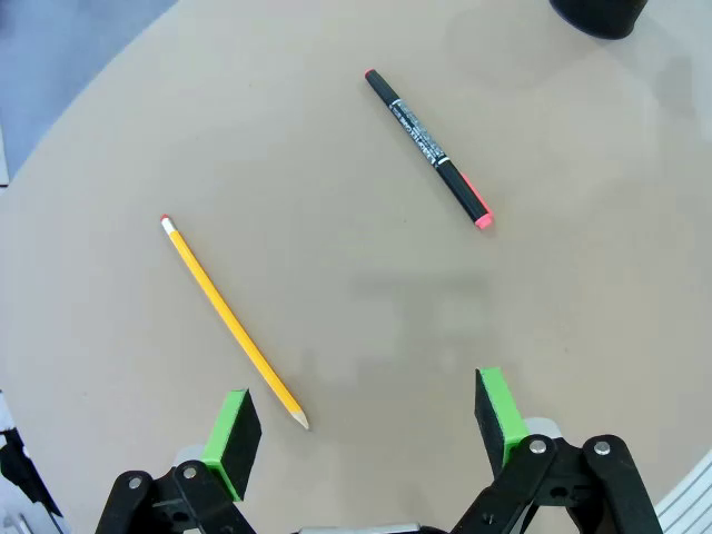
Query: Give the depth of the point at column 507, row 450 relative to the camera. Give it in cm. A rough figure will do.
Result: About 10 centimetres.
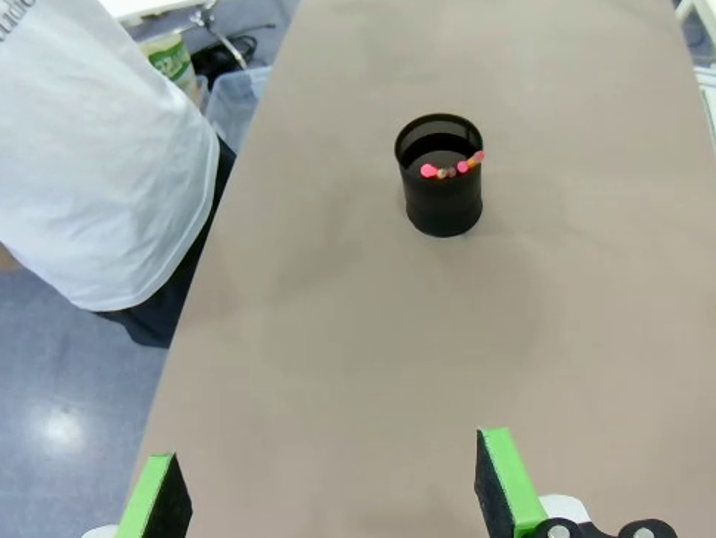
Query: Give the depth of the point at column 448, row 249 relative to the camera. Give it in cm. A rough figure will do.
Result: About 55 centimetres.
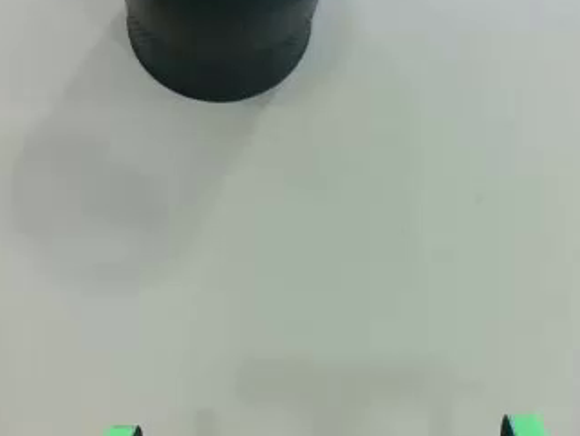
Query: Give the depth of the point at column 159, row 42 relative to the camera. Give it in cm. A rough figure will do.
Result: About 24 centimetres.
